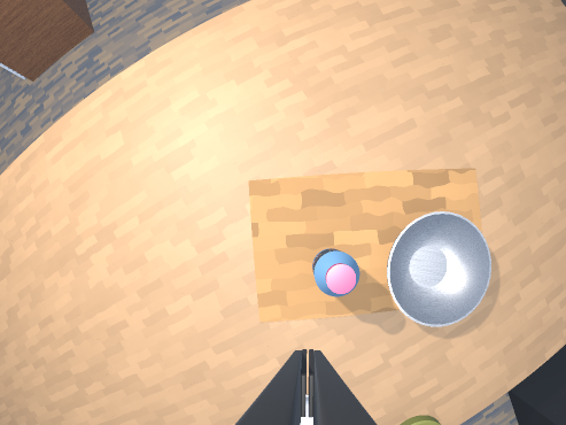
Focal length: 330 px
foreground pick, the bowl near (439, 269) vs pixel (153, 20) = bowl near (439, 269)
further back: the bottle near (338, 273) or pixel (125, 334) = pixel (125, 334)
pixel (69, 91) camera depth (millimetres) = 1477
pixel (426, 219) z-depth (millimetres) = 419
